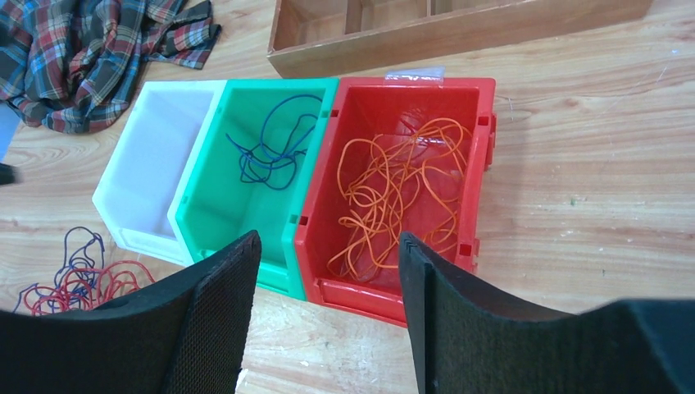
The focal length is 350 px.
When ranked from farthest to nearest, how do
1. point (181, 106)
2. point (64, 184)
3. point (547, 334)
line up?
point (64, 184) > point (181, 106) > point (547, 334)

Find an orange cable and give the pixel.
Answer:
[402,193]

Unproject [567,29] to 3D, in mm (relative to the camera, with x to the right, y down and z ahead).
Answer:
(200, -148, 312)

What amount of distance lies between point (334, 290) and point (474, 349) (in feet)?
0.687

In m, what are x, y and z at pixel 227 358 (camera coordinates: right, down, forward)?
(-0.035, 0.050, 0.106)

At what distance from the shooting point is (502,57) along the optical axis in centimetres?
33.2

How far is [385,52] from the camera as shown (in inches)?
14.06

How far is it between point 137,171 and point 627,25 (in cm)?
49.3

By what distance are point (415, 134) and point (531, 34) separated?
0.464ft

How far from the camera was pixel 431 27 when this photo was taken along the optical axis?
12.70 inches

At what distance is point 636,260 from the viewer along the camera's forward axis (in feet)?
0.800

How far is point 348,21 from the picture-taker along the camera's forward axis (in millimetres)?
378

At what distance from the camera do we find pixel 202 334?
88 millimetres

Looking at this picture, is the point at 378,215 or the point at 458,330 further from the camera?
the point at 378,215

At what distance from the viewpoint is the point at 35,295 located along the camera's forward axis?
456 millimetres

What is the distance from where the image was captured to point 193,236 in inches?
12.33

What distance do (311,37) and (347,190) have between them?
0.768 ft

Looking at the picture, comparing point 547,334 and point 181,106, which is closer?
point 547,334
